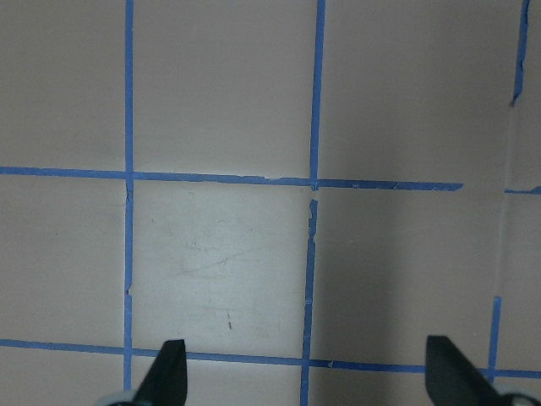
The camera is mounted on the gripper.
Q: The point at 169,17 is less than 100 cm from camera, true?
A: Yes
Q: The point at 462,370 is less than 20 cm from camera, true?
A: Yes
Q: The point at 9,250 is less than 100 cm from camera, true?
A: Yes
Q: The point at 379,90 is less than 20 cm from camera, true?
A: No
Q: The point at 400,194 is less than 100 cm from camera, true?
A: Yes
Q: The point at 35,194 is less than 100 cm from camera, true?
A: Yes
